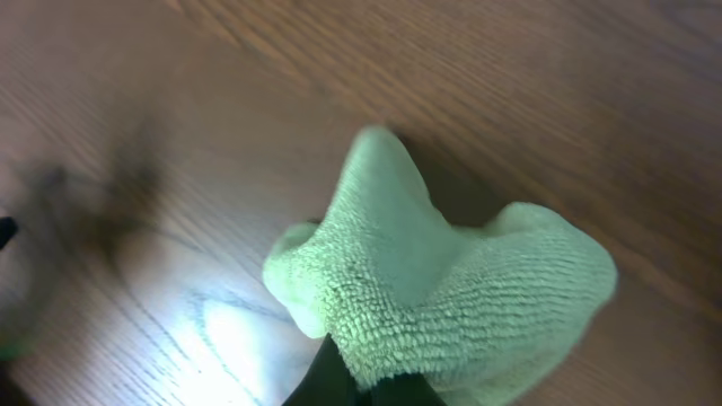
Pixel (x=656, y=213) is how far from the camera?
307 mm

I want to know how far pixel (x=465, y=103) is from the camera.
336 mm

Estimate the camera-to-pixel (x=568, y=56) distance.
337 mm

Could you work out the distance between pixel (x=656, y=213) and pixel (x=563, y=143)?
95 mm

